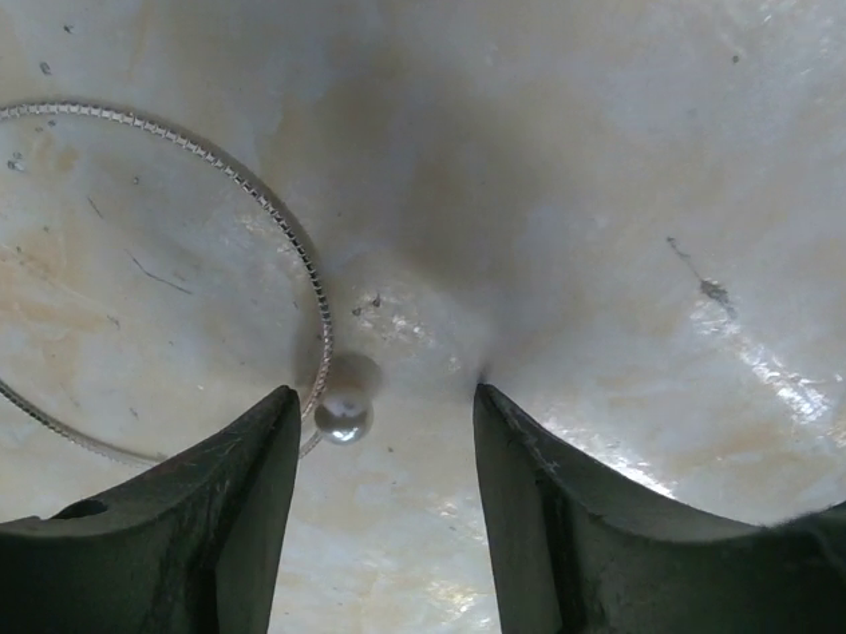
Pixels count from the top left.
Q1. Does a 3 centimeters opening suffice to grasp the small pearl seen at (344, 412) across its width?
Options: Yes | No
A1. Yes

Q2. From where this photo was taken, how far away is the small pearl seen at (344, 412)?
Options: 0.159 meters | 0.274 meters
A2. 0.159 meters

